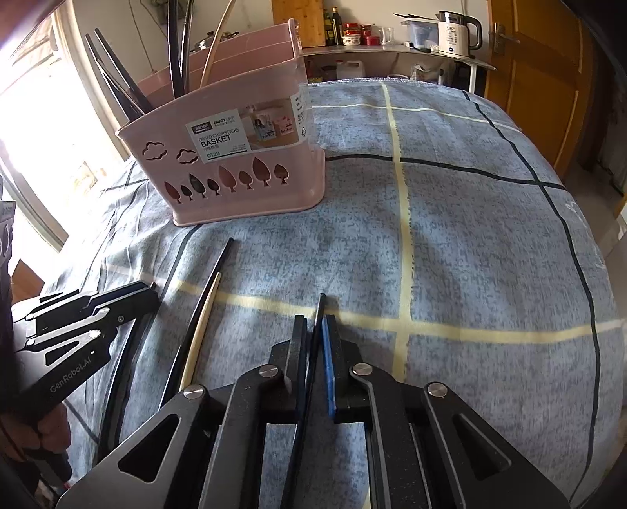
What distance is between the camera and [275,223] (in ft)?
0.571

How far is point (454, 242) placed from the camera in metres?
0.138

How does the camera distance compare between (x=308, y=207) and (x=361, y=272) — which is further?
(x=308, y=207)

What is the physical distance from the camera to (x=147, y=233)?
20.2 cm

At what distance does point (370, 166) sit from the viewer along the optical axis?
19.6 cm

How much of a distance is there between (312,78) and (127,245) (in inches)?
55.89

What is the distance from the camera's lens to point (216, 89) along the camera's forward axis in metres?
0.105

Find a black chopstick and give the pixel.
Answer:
(318, 313)

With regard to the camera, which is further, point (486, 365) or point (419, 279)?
point (419, 279)

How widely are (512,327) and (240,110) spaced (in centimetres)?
20.6

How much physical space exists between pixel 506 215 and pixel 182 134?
0.247 m

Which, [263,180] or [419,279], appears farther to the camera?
[263,180]

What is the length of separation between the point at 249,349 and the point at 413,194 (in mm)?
157

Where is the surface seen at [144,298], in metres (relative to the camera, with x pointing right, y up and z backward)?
(-0.121, -0.026, -0.142)

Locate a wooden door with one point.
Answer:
(533, 74)

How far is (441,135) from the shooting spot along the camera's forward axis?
216mm

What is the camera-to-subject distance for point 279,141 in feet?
0.459

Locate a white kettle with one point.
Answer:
(456,29)

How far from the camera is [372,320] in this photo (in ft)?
0.401

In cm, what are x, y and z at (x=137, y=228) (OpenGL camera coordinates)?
(-19.5, 3.9, -21.6)
